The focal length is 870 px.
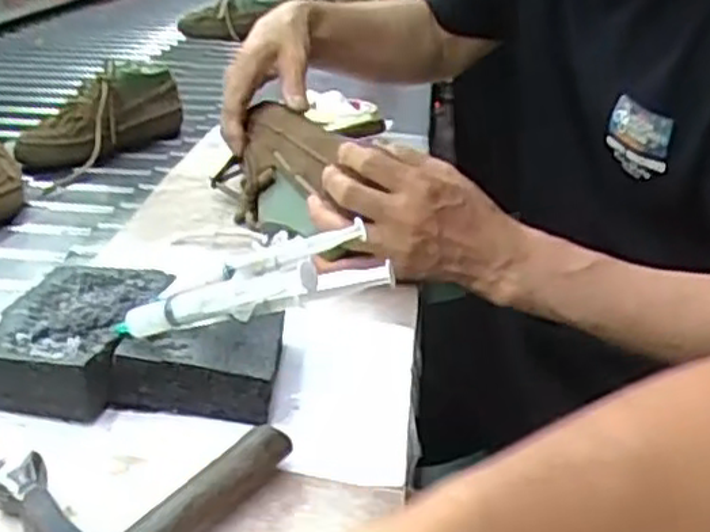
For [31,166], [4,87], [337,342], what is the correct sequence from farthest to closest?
1. [4,87]
2. [31,166]
3. [337,342]

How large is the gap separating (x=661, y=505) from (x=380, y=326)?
0.330 metres

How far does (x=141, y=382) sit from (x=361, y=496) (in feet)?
0.443

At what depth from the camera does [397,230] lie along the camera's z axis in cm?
61.6

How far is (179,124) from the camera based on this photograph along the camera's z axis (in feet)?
3.914

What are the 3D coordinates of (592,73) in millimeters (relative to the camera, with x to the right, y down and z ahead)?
(194, -157, 717)

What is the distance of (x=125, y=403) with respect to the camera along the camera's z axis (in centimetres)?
46.6

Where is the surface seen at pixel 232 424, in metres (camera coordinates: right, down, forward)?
(-0.066, 0.086, 0.467)

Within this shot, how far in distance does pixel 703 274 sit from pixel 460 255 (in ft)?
0.588

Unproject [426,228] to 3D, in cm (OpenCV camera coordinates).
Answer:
(5.1, -2.6, 61.4)

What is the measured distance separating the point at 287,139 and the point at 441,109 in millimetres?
1631

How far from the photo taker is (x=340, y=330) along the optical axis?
0.611 meters

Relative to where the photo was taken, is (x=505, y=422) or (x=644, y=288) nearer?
(x=644, y=288)

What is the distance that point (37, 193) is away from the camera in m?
0.950

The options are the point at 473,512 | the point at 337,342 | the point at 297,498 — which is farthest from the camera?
the point at 337,342

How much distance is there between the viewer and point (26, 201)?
3.013 ft

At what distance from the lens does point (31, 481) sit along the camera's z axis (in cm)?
38.3

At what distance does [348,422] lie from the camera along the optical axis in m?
0.678

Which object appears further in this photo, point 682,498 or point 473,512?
point 682,498

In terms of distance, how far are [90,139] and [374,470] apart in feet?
1.899

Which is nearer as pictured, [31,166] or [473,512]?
[473,512]

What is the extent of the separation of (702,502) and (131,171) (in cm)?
86.7

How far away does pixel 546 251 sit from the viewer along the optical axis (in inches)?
24.91
